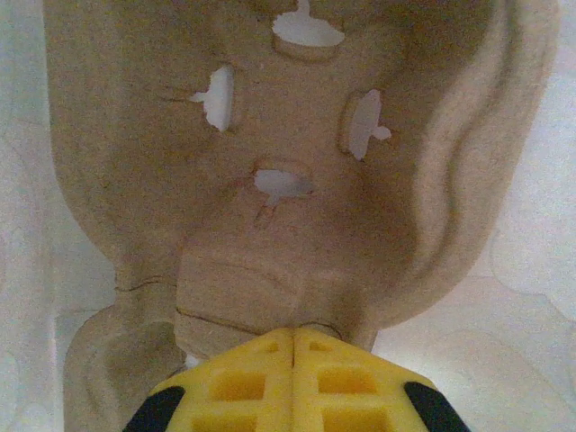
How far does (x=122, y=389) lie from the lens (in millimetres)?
117

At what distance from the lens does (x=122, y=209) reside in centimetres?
9.7

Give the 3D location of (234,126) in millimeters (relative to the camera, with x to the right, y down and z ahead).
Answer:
(-19, -31, 125)

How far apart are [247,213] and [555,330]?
0.139 meters

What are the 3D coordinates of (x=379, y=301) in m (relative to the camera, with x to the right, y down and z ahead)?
(0.023, 0.021, 0.088)

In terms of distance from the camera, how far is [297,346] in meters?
0.080

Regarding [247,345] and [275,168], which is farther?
[275,168]

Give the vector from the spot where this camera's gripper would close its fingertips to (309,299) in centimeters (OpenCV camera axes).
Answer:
(0.4, -1.3, 0.1)

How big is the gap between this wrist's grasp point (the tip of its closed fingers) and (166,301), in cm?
4.1

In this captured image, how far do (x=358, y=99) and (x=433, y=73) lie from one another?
0.042m

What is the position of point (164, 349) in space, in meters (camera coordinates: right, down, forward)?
(-0.047, 0.050, 0.132)

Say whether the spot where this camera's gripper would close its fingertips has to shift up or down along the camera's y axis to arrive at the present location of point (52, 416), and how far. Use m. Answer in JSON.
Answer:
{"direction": "down", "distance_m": 0.053}

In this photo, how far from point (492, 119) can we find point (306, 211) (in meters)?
0.056

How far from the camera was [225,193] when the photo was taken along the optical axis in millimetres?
114

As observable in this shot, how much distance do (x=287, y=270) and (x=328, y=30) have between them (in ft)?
0.273

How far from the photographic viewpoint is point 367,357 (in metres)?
0.073

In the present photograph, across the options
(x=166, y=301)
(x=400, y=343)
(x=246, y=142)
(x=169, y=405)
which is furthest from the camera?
(x=400, y=343)

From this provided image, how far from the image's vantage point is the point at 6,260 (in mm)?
125

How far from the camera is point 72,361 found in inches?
4.24

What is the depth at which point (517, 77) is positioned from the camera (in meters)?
0.067

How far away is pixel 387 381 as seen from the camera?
0.211ft

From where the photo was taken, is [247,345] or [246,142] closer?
[247,345]

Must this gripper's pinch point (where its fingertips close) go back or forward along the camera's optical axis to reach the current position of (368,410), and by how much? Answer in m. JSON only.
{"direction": "back", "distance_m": 0.036}

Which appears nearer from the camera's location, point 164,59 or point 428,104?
point 428,104

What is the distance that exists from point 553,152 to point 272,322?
0.358 feet

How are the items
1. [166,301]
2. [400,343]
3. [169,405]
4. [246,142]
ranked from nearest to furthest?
[169,405], [166,301], [246,142], [400,343]

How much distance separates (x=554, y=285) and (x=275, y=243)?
11.9cm
